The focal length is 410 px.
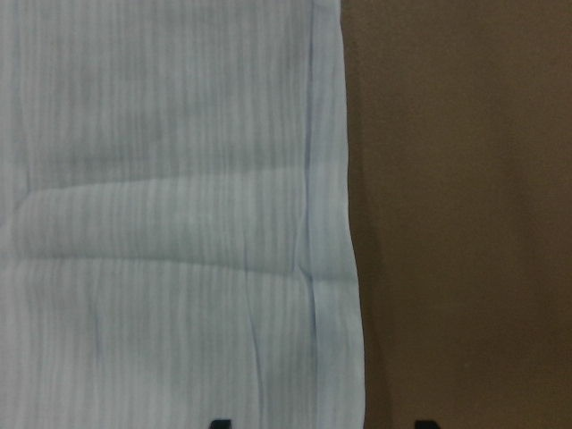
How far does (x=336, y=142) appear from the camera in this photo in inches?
6.39

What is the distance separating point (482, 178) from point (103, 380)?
0.17 m

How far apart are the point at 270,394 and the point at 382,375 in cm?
4.4

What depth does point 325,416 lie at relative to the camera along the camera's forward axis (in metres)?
0.16

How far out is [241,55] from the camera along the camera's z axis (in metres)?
0.17

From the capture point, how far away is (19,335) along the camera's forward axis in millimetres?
159

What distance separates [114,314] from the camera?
0.525 ft

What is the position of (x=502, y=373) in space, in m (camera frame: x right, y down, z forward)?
(0.085, 0.063, 0.163)

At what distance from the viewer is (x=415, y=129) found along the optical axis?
16.6 cm

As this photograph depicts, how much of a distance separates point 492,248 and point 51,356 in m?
0.18

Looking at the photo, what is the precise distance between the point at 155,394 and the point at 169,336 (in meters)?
0.02

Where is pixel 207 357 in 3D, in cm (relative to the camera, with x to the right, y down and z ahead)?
(-3.1, 5.6, 16.0)

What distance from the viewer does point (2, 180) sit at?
16.1 cm

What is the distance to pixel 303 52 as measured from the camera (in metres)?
0.17

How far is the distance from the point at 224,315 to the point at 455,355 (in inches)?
3.62

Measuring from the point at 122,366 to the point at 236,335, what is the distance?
0.04 metres

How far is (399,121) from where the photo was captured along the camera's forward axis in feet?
0.55

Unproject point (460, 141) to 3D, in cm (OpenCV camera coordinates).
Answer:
(7.0, -2.9, 16.6)
